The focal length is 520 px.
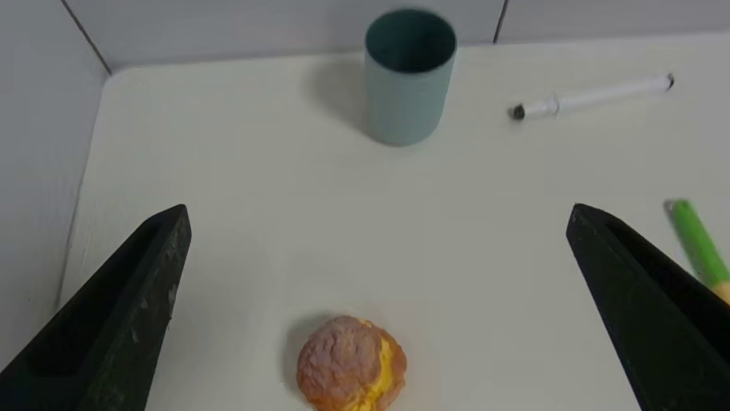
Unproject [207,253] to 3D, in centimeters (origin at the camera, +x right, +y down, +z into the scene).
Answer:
(-13.8, 4.2, 44.3)

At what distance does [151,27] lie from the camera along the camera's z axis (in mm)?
497

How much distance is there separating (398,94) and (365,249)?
0.131 m

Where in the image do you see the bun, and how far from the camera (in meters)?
[350,370], 0.341 meters

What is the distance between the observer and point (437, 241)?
44.8cm

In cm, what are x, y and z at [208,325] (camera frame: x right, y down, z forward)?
(-12.9, 9.8, 41.5)

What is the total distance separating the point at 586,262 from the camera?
0.116 meters

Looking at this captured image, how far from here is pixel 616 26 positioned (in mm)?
539

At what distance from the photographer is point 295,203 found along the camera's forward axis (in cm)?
46.5

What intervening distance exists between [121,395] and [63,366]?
1.0cm

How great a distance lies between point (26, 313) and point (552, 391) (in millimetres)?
407

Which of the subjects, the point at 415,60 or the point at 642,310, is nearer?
the point at 642,310

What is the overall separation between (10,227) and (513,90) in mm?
457

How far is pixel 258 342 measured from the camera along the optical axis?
40.8cm

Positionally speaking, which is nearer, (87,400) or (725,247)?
(87,400)

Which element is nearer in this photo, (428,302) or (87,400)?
(87,400)

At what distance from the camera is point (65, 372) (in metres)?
0.073

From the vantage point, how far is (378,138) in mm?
489
